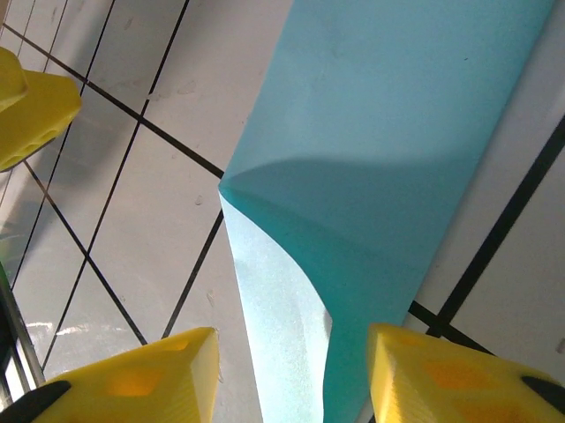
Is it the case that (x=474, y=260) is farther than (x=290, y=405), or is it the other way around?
(x=290, y=405)

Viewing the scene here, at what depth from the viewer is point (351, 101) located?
129mm

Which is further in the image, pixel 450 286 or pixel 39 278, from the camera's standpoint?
pixel 39 278

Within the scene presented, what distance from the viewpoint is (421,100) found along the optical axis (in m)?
0.11

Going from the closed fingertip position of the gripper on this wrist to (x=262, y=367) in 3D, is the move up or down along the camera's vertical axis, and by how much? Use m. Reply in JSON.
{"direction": "down", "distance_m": 0.026}

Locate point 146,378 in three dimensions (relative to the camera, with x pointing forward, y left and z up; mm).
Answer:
(70, 28, -33)

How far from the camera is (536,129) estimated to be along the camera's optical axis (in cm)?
9.4

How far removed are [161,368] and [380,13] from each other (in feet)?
0.44

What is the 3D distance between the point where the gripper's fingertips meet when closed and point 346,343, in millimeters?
33

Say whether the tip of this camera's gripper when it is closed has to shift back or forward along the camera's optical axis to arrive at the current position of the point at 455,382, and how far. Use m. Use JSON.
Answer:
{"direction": "back", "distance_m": 0.022}

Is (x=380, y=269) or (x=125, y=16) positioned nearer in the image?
(x=380, y=269)

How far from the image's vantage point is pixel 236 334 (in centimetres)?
14.8

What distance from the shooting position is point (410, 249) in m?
0.11

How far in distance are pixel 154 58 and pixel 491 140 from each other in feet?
0.64

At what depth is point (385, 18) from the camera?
0.408 ft

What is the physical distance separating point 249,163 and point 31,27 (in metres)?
0.38

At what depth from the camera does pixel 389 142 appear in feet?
0.39

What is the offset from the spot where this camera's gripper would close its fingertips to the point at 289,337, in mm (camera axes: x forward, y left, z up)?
(39, -1, -12)

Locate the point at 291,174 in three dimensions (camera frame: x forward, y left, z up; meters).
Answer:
(0.141, -0.004, 0.016)

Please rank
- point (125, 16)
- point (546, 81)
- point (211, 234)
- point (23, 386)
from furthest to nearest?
point (23, 386) → point (125, 16) → point (211, 234) → point (546, 81)

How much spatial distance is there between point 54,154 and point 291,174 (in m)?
0.25

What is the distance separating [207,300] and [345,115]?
0.10 m

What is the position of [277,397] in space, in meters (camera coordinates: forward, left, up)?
(0.132, 0.002, -0.069)

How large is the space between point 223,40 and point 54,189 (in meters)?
0.20

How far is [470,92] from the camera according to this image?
0.10 m

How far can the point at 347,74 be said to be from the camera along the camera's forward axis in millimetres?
131

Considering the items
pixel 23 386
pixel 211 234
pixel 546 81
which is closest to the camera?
pixel 546 81
